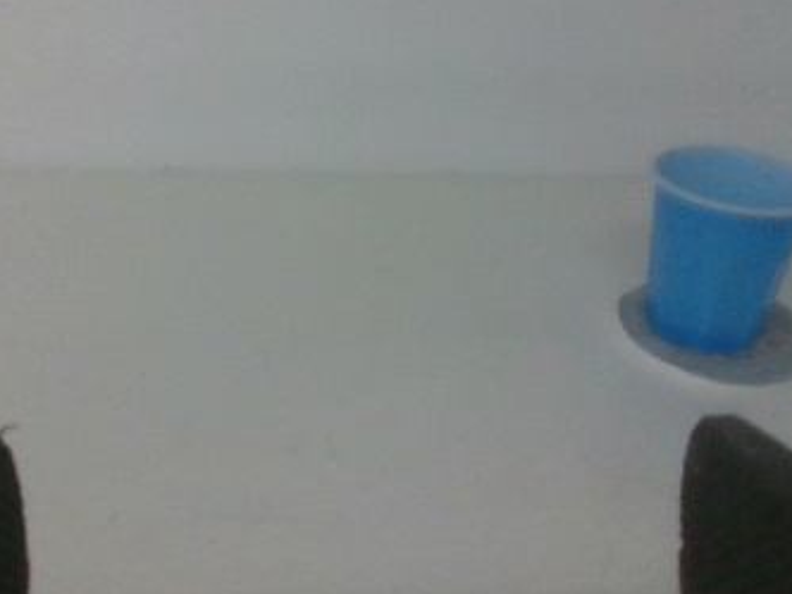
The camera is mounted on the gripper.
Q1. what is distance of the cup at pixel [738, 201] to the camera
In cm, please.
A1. 46.8 cm

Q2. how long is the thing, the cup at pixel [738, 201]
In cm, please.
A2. 9.1 cm

